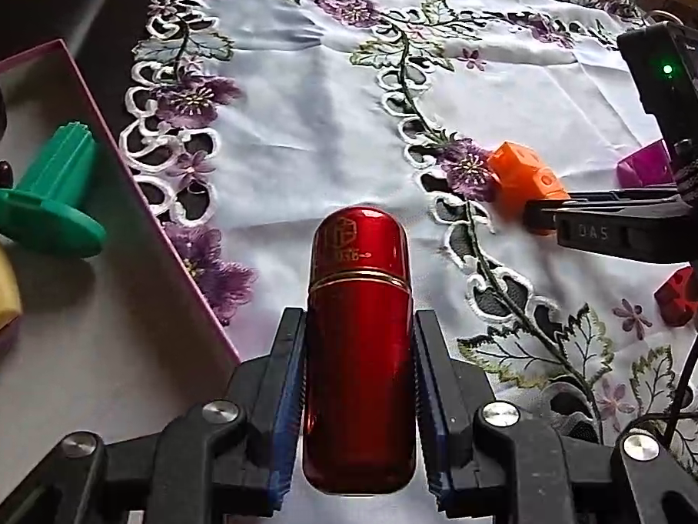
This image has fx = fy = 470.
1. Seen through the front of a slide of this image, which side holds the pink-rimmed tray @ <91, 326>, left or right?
left
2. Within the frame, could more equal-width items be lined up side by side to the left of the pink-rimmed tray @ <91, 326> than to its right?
no
